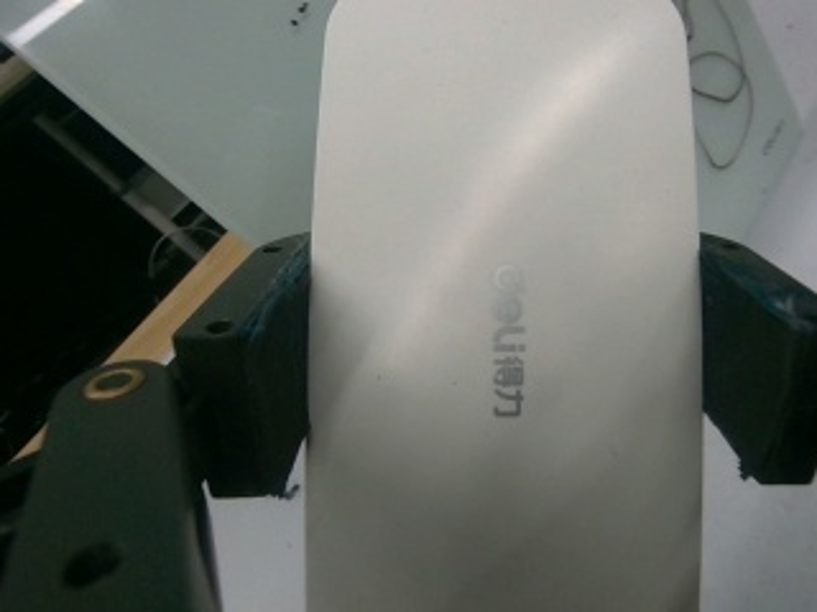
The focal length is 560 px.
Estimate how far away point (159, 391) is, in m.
0.065
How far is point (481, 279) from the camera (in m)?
0.087
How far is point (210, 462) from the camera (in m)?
0.073
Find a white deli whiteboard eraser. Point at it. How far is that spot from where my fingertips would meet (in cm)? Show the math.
Where the fingertips would meet: at (492, 282), depth ≈ 10.8 cm
White deli whiteboard eraser: at (501, 462), depth ≈ 8.9 cm
Ahead = object depth - fingertip depth = 8.9 - 10.8 = -1.9 cm
Right of the fingertips ≈ 0.1 cm
Down from the fingertips ≈ 3.0 cm
Straight-line distance = √(ahead² + right² + down²) = √((-1.9)² + 0.1² + 3.0²) = 3.6 cm
